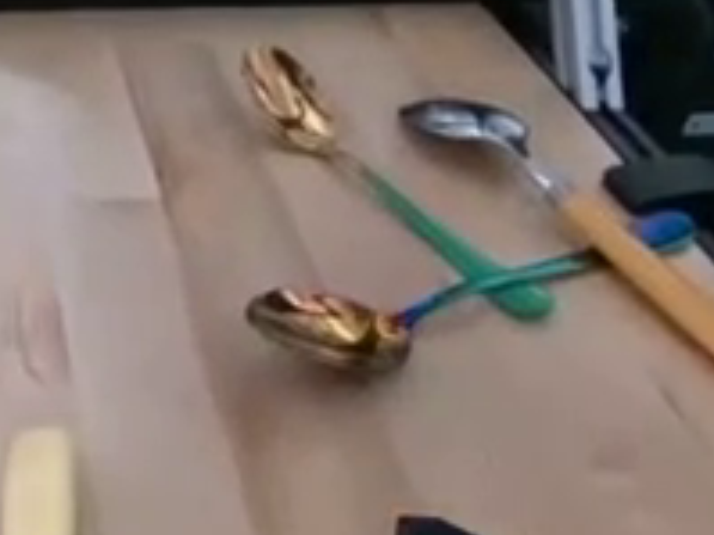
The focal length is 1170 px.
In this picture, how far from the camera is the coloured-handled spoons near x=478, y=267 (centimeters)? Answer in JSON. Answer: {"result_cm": 42.9}
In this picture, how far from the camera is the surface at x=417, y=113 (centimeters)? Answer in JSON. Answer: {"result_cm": 50.3}
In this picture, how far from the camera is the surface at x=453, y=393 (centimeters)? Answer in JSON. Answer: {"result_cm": 37.6}
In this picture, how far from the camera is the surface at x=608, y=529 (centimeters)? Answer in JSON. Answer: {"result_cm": 34.1}
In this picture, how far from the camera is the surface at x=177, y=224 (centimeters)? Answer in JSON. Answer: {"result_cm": 42.3}
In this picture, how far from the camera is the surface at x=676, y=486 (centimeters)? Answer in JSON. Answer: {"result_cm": 36.1}
